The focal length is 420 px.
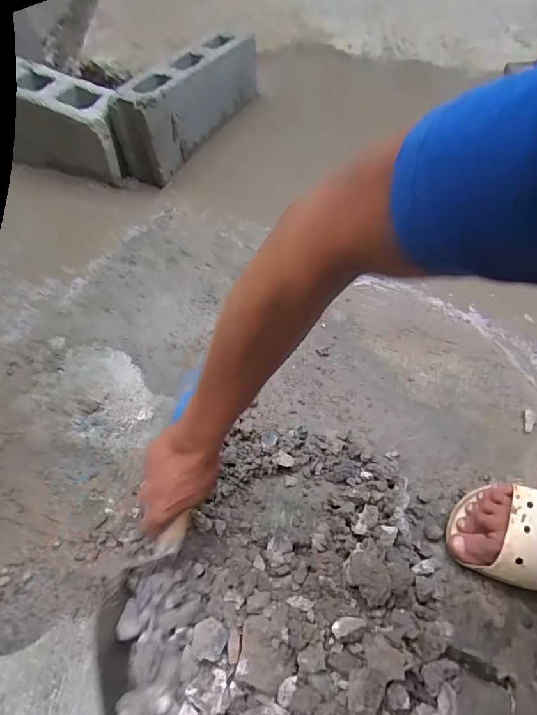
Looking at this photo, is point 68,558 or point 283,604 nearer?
point 283,604

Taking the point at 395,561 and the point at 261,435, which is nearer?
the point at 395,561

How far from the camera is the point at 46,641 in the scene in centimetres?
46.6

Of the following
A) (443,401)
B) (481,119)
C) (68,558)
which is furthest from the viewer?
(443,401)

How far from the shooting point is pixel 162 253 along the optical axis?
0.808 metres

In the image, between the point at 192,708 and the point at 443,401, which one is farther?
the point at 443,401

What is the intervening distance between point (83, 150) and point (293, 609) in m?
0.921

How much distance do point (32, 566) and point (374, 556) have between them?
0.404 metres

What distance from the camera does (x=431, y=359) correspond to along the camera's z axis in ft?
2.049

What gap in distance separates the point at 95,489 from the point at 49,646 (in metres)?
0.172

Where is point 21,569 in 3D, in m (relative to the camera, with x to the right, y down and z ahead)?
(-0.296, 0.255, 0.504)

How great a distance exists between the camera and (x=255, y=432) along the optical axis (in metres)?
0.581

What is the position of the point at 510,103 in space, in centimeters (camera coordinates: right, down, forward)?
(9.4, -9.8, 16.3)

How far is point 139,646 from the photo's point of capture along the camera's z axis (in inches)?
16.32

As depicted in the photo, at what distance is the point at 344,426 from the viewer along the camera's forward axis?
0.582m

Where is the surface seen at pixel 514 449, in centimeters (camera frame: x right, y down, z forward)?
(32.2, 12.0, 55.1)

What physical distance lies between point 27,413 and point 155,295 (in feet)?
0.903

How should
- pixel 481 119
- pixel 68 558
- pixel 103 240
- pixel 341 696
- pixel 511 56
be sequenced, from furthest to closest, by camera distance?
1. pixel 511 56
2. pixel 103 240
3. pixel 68 558
4. pixel 341 696
5. pixel 481 119

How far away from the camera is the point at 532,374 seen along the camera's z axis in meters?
0.601

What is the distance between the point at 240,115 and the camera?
41.92 inches

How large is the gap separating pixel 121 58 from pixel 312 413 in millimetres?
1424

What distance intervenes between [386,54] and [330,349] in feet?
3.340

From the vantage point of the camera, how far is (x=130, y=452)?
587 mm
